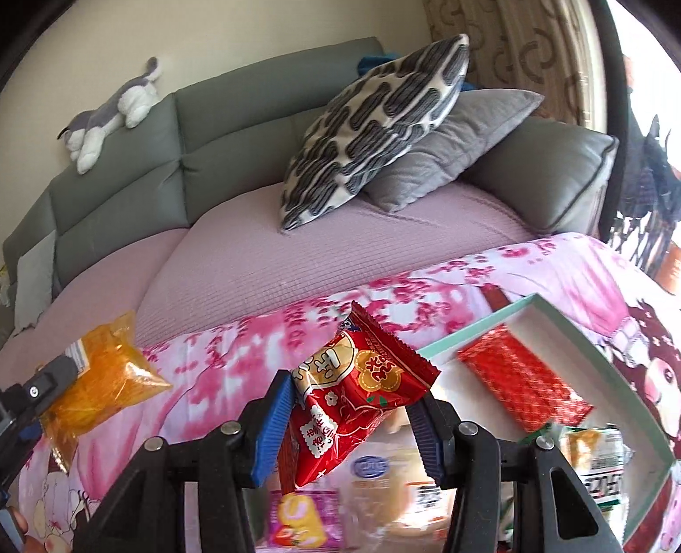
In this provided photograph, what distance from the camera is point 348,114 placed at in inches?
14.58

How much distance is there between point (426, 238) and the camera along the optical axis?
0.365 meters

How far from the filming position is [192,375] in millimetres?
245

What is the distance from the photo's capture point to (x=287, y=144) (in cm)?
73.7

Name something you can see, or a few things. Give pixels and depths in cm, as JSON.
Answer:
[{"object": "pink packet", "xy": [301, 518], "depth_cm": 10.3}, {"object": "grey pillow", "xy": [452, 139], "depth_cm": 39.3}, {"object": "red patterned packet", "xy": [522, 385], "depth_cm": 15.9}, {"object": "red snack packet", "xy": [353, 399], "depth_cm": 9.8}, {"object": "black-and-white patterned pillow", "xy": [372, 122], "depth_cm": 34.9}]

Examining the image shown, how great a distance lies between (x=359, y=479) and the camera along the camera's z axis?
0.110 m

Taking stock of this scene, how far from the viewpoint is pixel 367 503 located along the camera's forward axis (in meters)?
0.100

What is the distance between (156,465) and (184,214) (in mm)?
914

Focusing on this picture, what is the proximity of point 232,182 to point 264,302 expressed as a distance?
0.580m

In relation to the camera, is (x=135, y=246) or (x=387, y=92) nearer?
(x=387, y=92)

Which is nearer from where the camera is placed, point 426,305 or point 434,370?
point 434,370

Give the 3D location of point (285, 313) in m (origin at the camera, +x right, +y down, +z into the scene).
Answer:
(-0.062, 0.041, 0.298)

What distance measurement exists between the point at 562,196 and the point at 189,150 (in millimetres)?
1044

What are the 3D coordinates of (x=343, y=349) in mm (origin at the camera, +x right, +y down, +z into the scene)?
(1, 30, 108)

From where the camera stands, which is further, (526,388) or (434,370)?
(526,388)

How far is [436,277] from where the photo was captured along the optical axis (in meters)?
0.294

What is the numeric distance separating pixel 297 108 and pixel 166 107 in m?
0.505

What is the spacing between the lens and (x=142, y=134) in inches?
27.08
